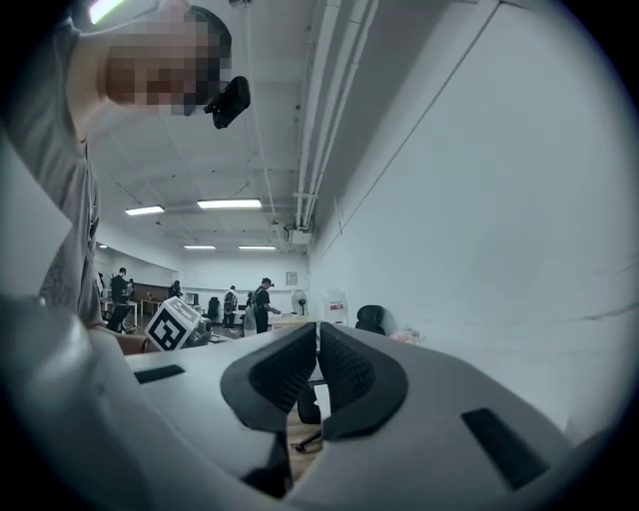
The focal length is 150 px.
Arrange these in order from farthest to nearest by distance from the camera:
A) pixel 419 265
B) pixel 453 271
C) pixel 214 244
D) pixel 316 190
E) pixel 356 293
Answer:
pixel 214 244 > pixel 316 190 > pixel 356 293 > pixel 419 265 > pixel 453 271

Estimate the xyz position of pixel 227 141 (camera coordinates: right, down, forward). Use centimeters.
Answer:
(-163.5, -194.1, 203.7)

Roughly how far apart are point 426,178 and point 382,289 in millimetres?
868

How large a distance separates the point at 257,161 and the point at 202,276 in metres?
4.59

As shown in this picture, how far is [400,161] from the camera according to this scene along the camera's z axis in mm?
886

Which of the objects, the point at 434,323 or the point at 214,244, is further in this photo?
the point at 214,244

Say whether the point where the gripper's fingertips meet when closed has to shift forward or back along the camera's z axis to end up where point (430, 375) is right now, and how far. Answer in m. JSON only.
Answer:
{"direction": "back", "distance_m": 0.057}

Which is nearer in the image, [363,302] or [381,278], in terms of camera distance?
[381,278]

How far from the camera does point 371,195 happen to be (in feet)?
4.33

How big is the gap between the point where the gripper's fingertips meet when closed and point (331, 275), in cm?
263.3

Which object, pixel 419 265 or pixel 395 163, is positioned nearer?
pixel 419 265

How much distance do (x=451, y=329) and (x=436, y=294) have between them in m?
0.19

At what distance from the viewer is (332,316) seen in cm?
192.9

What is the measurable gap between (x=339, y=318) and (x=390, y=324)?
3.309ft

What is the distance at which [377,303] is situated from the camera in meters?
1.23

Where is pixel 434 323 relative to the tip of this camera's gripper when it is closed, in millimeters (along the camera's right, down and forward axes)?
(612, 329, 533)

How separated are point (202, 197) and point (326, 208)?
323.6cm

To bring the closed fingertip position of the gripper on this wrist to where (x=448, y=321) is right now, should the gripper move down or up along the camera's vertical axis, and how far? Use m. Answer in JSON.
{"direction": "down", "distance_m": 0.286}

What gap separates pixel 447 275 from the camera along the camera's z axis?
0.59 meters

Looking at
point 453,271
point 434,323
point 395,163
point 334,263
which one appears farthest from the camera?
point 334,263

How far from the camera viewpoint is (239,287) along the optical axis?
187.24 inches

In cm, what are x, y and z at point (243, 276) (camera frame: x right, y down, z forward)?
(-266.7, 87.2, 482.9)

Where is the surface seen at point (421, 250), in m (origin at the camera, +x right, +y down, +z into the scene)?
(0.582, -0.010, 0.769)

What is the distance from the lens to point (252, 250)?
5024 mm

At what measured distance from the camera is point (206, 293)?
15.802ft

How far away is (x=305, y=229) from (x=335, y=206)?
1.50 m

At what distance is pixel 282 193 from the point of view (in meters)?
3.45
